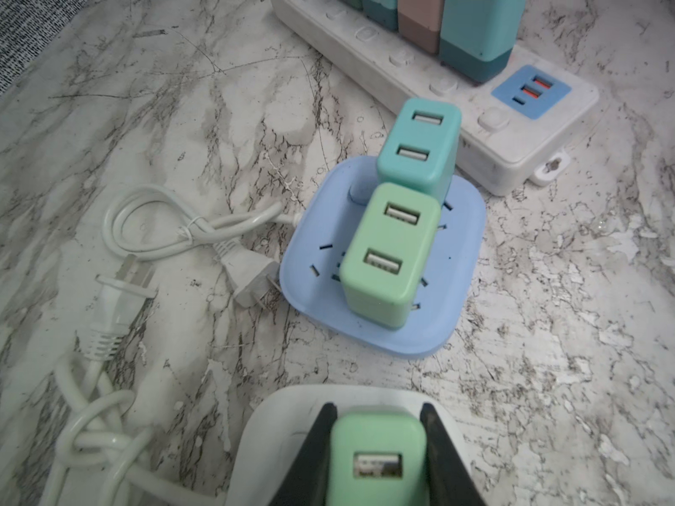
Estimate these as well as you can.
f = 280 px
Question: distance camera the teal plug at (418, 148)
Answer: Looks like 9.8 centimetres.

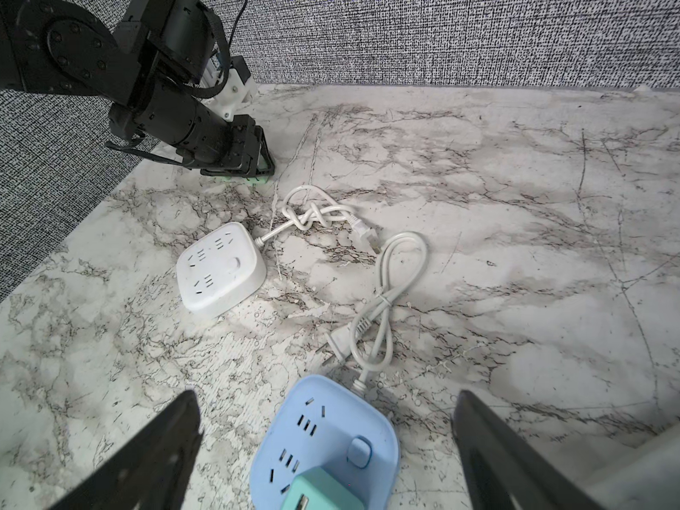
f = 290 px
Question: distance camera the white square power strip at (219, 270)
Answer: Looks like 33.8 centimetres.

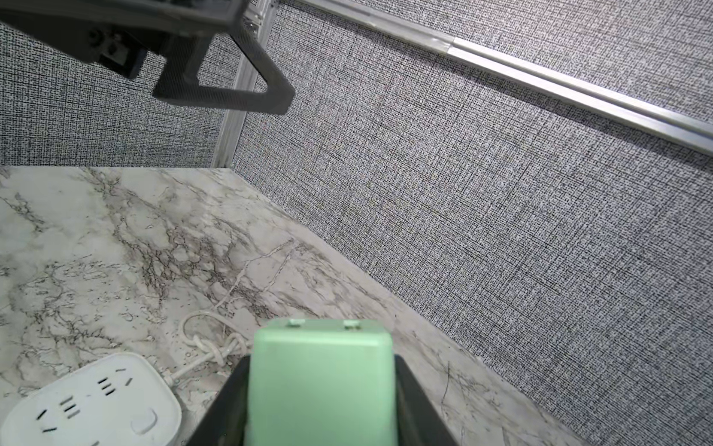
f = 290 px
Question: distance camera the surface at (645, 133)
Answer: Looks like 47.7 centimetres.

